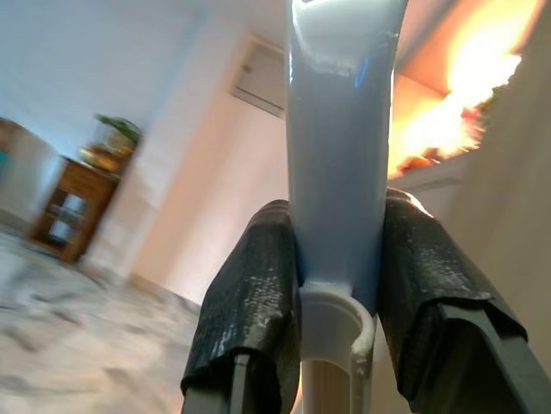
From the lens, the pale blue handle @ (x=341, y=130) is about 7 centimetres away.
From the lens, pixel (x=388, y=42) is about 7 centimetres away.
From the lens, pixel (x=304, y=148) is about 7 centimetres away.
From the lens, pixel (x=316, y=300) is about 7 centimetres away.
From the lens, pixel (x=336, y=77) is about 7 centimetres away.
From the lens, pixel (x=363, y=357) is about 6 centimetres away.
